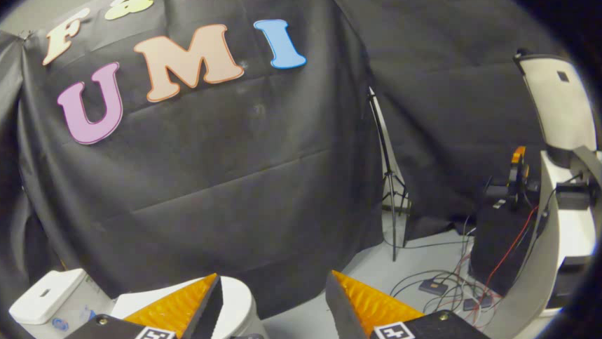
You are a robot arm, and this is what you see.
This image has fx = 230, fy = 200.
[request] What's the depth to the spot at pixel (x=269, y=260)?
[reply] 79.5 cm
[request] Tell me the distance between the spot at pixel (x=269, y=260) and the spot at pixel (x=114, y=237).
[reply] 60.9 cm
[request] Would you say the spot at pixel (x=335, y=64) lies more than 38 cm from where the camera is? Write 1 for yes and 0 for no.
[reply] 1
[request] If I'm looking through this camera, how far away is the spot at pixel (x=179, y=63)?
[reply] 64.3 cm
[request] the depth at the spot at pixel (x=292, y=169)?
[reply] 81.0 cm
[request] From the camera, how far is the spot at pixel (x=114, y=237)?
[reply] 60.1 cm
